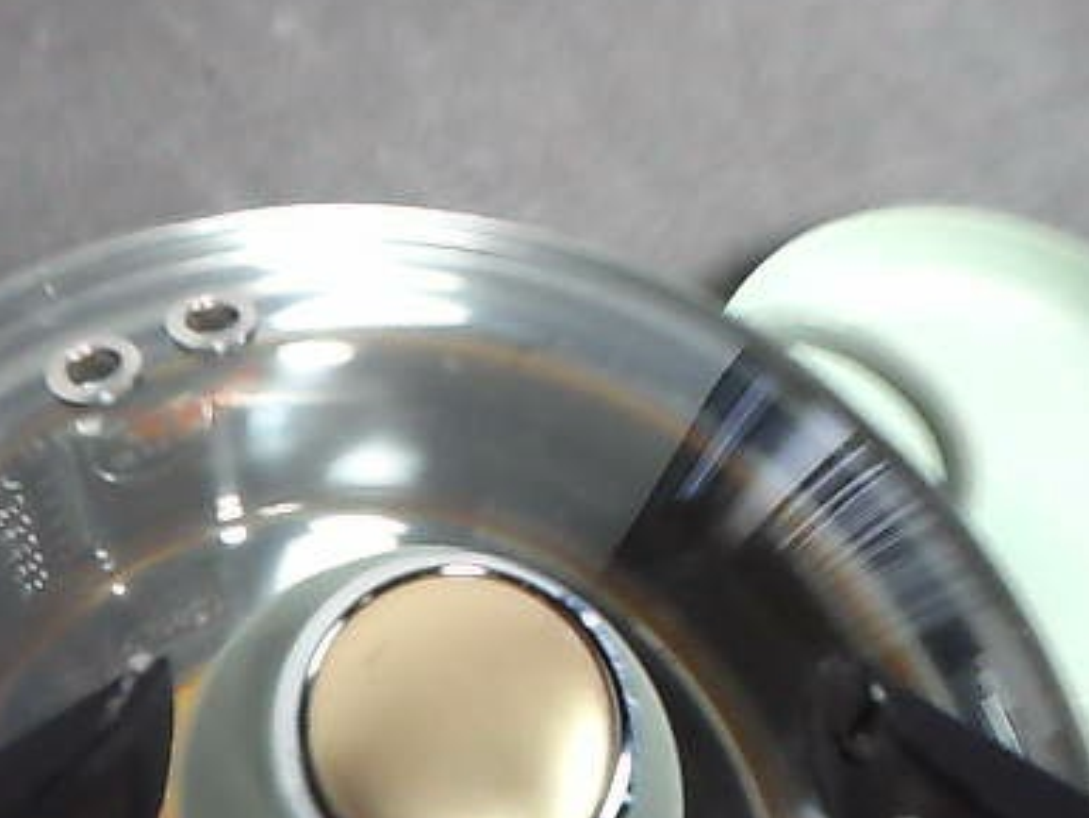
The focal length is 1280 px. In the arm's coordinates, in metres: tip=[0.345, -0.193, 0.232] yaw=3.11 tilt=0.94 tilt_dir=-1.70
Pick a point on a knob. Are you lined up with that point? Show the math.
Knob: pixel (459, 737)
Spot straight below the gripper: (465, 777)
Offset right in the image: about 0.000 m
Offset up in the image: about 0.005 m
Image right, in the arm's axes = (cos(yaw), sin(yaw)) = (cos(3.11), sin(3.11)) = (-1.000, 0.032)
Image up, in the arm's axes = (-sin(yaw), cos(yaw)) = (-0.032, -1.000)
Move = offset right * image right + offset up * image up = 0.000 * (-1.000, 0.032) + 0.005 * (-0.032, -1.000) = (0.000, -0.005) m
New position = tip + move = (0.345, -0.193) + (0.000, -0.005) = (0.345, -0.198) m
Distance to move = sqrt(0.000^2 + (-0.005)^2) = 0.005 m
Lined up (within 0.02 m)? 0.005 < 0.02, so yes
